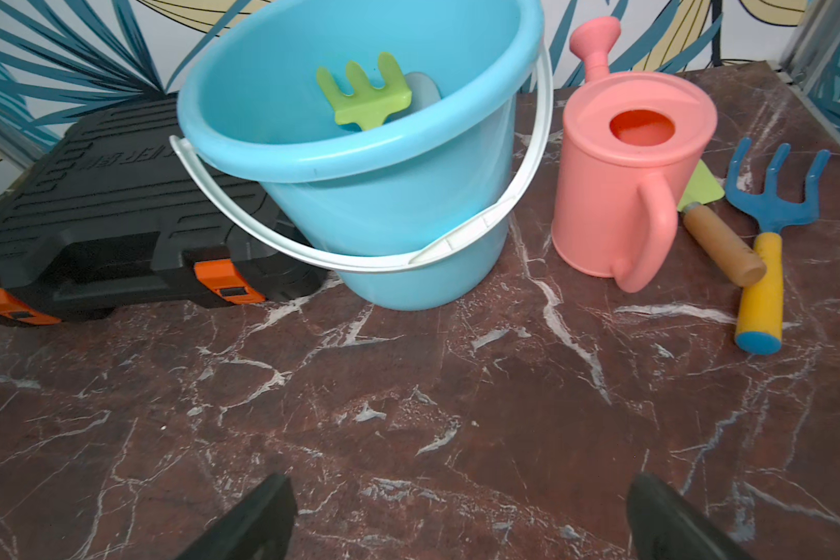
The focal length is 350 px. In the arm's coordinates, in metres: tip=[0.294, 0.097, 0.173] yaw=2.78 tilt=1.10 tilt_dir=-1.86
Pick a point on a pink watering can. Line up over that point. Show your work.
Pink watering can: pixel (638, 118)
Going straight down, the gripper lands at: (497, 535)
Gap right in the picture: about 0.118 m
Gap up in the picture: about 0.220 m
Picture right, in the arm's axes = (cos(yaw), sin(yaw)) = (cos(2.78), sin(2.78)) = (-0.935, 0.354)
Picture up, in the arm's axes = (-sin(yaw), cos(yaw)) = (-0.354, -0.935)
Move = gap right * picture right + gap up * picture up = 0.118 * (-0.935, 0.354) + 0.220 * (-0.354, -0.935) = (-0.188, -0.164) m
Goal = tip + move = (0.294, 0.097) + (-0.188, -0.164) = (0.106, -0.067) m
Distance to move = sqrt((-0.188)^2 + (-0.164)^2) = 0.249 m
Already lined up (within 0.02 m)? 0.249 >= 0.02, so no
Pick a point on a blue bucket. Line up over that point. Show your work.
Blue bucket: pixel (380, 189)
Going straight down, the gripper lands at: (497, 535)
Gap right in the picture: about -0.044 m
Gap up in the picture: about 0.132 m
Picture right, in the arm's axes = (cos(yaw), sin(yaw)) = (cos(2.78), sin(2.78)) = (-0.935, 0.354)
Picture up, in the arm's axes = (-sin(yaw), cos(yaw)) = (-0.354, -0.935)
Move = gap right * picture right + gap up * picture up = -0.044 * (-0.935, 0.354) + 0.132 * (-0.354, -0.935) = (-0.006, -0.139) m
Goal = tip + move = (0.294, 0.097) + (-0.006, -0.139) = (0.288, -0.042) m
Distance to move = sqrt((-0.006)^2 + (-0.139)^2) = 0.139 m
Already lined up (within 0.02 m)? 0.139 >= 0.02, so no
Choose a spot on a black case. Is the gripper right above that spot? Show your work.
Black case: pixel (97, 238)
Going straight down, the gripper lands at: (497, 535)
Gap right in the picture: about -0.361 m
Gap up in the picture: about 0.214 m
Picture right, in the arm's axes = (cos(yaw), sin(yaw)) = (cos(2.78), sin(2.78)) = (-0.935, 0.354)
Picture up, in the arm's axes = (-sin(yaw), cos(yaw)) = (-0.354, -0.935)
Move = gap right * picture right + gap up * picture up = -0.361 * (-0.935, 0.354) + 0.214 * (-0.354, -0.935) = (0.262, -0.328) m
Goal = tip + move = (0.294, 0.097) + (0.262, -0.328) = (0.556, -0.231) m
Distance to move = sqrt(0.262^2 + (-0.328)^2) = 0.420 m
Lined up (within 0.02 m)? 0.420 >= 0.02, so no
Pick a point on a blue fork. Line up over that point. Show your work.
Blue fork: pixel (776, 212)
Going straight down, the gripper lands at: (497, 535)
Gap right in the picture: about 0.261 m
Gap up in the picture: about 0.223 m
Picture right, in the arm's axes = (cos(yaw), sin(yaw)) = (cos(2.78), sin(2.78)) = (-0.935, 0.354)
Picture up, in the arm's axes = (-sin(yaw), cos(yaw)) = (-0.354, -0.935)
Move = gap right * picture right + gap up * picture up = 0.261 * (-0.935, 0.354) + 0.223 * (-0.354, -0.935) = (-0.323, -0.116) m
Goal = tip + move = (0.294, 0.097) + (-0.323, -0.116) = (-0.029, -0.019) m
Distance to move = sqrt((-0.323)^2 + (-0.116)^2) = 0.343 m
Already lined up (within 0.02 m)? 0.343 >= 0.02, so no
